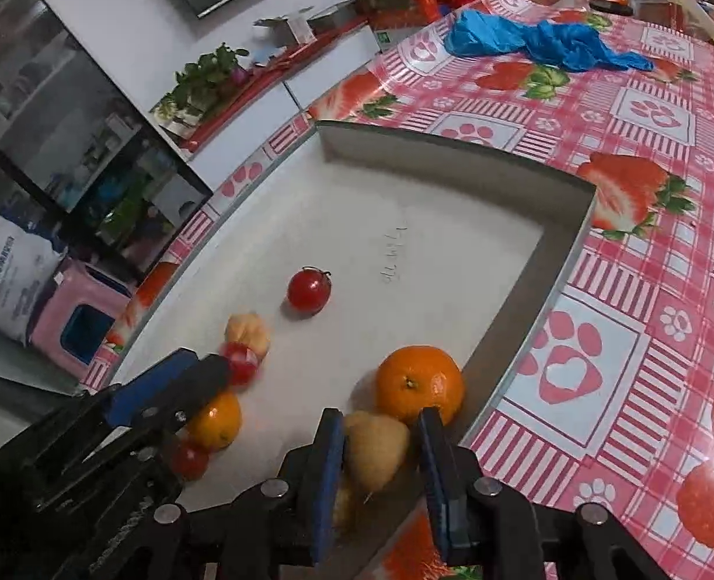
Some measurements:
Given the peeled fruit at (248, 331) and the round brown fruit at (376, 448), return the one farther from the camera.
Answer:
the peeled fruit
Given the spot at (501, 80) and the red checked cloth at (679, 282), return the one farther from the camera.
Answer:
the spot at (501, 80)
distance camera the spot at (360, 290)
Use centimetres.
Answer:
20.0cm
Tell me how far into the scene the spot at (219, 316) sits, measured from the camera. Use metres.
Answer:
0.236m
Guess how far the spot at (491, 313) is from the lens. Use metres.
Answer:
0.163m
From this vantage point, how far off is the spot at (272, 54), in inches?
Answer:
60.1in
